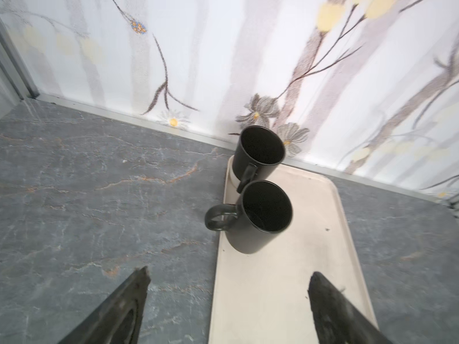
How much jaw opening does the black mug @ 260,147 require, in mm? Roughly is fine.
71 millimeters.
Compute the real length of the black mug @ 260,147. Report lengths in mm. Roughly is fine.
107 millimeters.
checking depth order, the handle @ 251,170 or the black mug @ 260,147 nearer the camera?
The handle.
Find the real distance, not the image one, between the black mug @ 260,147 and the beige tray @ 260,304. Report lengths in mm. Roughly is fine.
246 millimeters.
